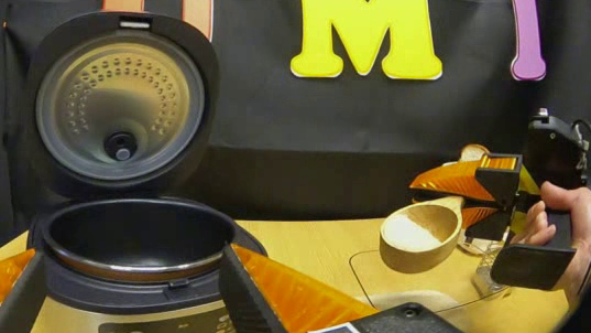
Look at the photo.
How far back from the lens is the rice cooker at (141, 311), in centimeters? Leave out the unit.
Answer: 20.0
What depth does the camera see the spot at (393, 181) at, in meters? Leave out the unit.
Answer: 0.791
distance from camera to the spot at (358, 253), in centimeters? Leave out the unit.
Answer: 63.9
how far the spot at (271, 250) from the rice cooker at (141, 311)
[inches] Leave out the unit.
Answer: 17.3
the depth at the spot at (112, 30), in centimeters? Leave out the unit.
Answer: 26.9
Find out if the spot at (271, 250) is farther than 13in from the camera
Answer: Yes
